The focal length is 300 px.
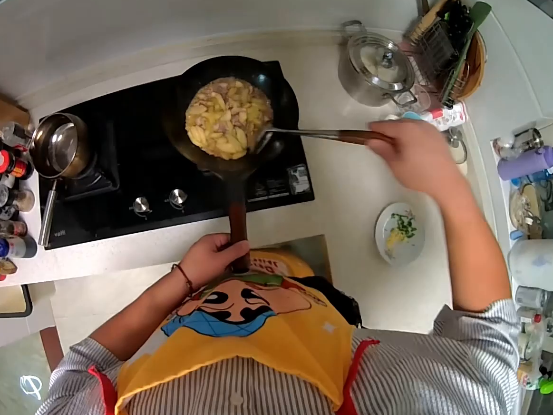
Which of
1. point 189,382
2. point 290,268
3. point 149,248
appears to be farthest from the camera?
point 149,248

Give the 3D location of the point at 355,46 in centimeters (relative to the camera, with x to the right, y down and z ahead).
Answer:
(24.2, -46.1, 73.6)

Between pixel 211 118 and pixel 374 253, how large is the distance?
1.797ft

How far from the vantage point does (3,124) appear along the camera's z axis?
549 millimetres

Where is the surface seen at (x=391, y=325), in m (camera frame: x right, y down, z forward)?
(0.358, 0.344, 0.788)

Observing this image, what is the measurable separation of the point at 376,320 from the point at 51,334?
1.929m

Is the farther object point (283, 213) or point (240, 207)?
point (283, 213)

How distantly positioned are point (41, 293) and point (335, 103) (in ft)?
4.020

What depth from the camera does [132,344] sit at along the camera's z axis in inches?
14.21

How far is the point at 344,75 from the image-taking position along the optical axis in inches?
32.24

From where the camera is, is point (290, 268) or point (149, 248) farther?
point (149, 248)

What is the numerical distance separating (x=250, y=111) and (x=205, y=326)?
0.537m

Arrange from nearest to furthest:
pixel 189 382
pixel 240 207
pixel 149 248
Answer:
pixel 189 382 → pixel 240 207 → pixel 149 248

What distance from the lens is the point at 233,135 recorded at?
0.669 meters

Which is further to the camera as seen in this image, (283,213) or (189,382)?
(283,213)

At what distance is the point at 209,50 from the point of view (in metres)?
0.749

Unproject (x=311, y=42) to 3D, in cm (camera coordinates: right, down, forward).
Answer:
(12.1, -49.9, 79.0)

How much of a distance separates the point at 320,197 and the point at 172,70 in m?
0.557

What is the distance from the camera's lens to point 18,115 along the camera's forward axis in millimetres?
636

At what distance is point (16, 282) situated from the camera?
62.7 centimetres

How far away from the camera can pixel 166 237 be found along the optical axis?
705 millimetres

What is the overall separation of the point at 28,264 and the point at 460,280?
1052mm

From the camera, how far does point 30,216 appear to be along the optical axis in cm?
66.9
